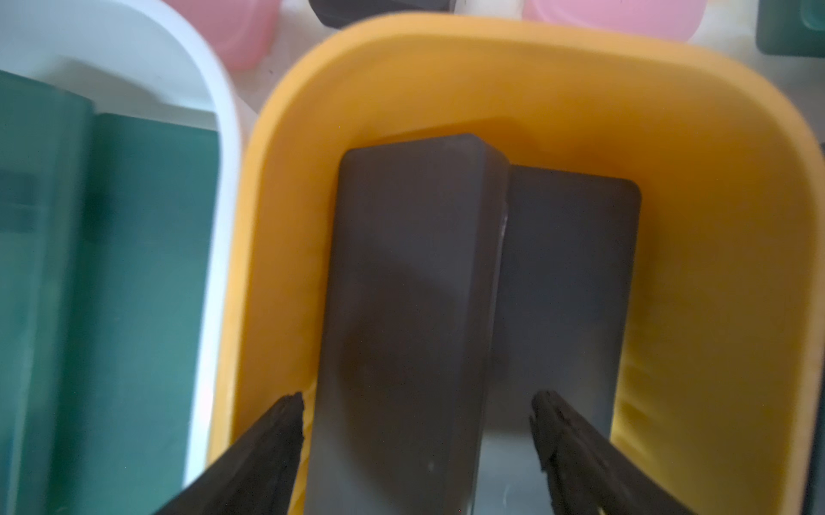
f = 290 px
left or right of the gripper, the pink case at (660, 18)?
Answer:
right
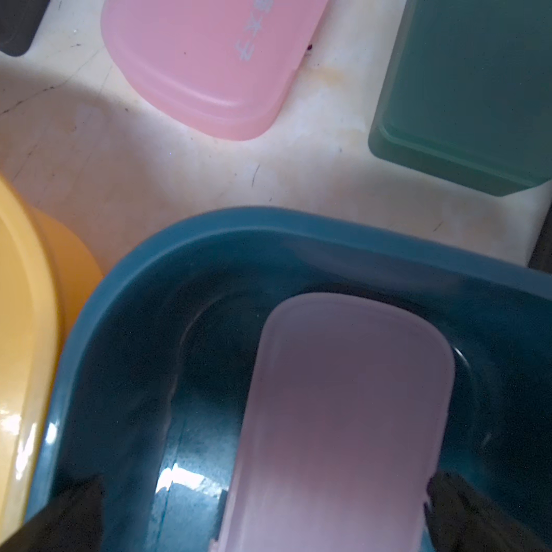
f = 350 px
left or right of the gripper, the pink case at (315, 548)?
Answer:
right
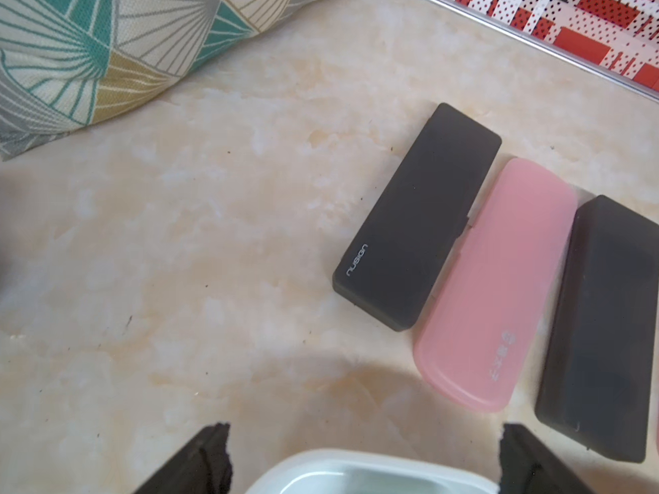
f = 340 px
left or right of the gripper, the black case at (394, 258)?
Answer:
right
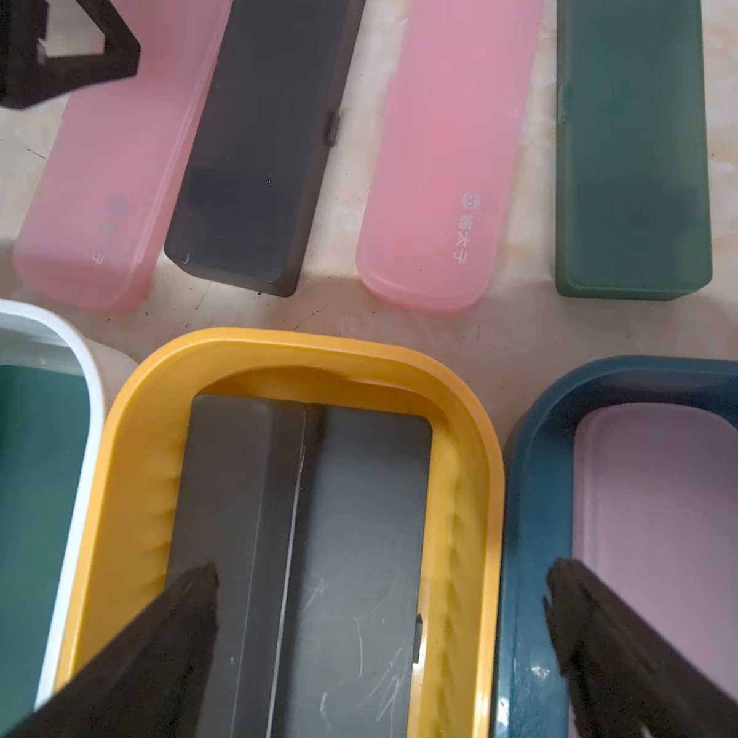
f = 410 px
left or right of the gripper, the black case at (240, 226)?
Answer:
left
